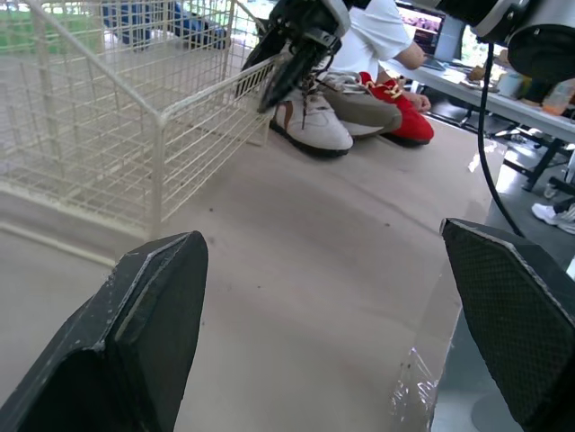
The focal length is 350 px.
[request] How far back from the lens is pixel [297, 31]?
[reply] ~302 mm
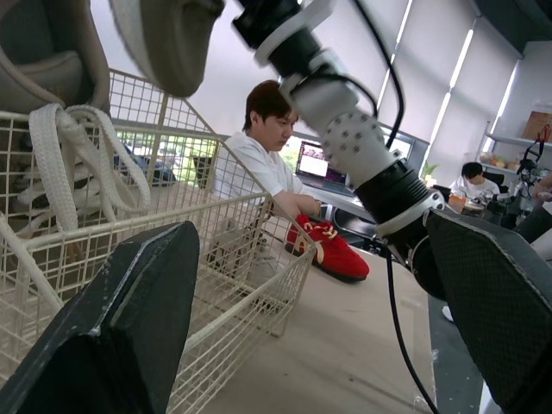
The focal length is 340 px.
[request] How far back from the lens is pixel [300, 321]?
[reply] ~413 mm
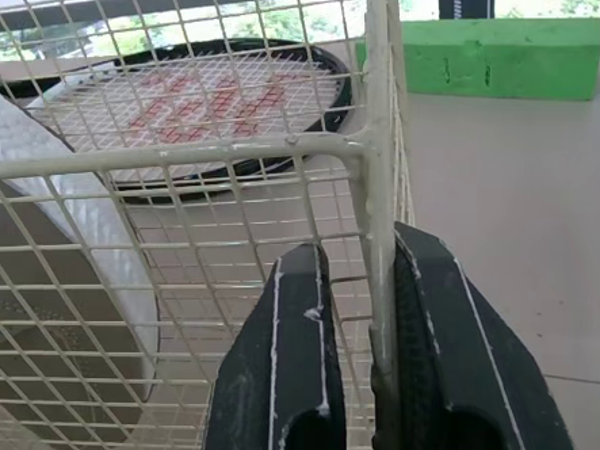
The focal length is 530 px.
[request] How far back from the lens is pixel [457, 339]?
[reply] ~65 mm
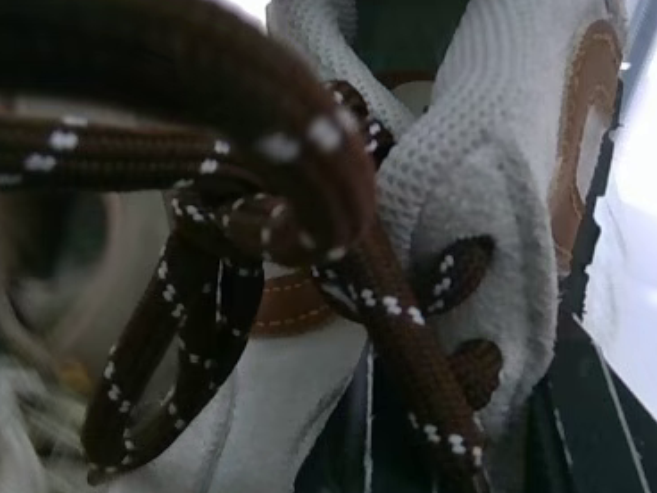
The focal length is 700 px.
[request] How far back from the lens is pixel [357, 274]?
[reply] ~62 mm
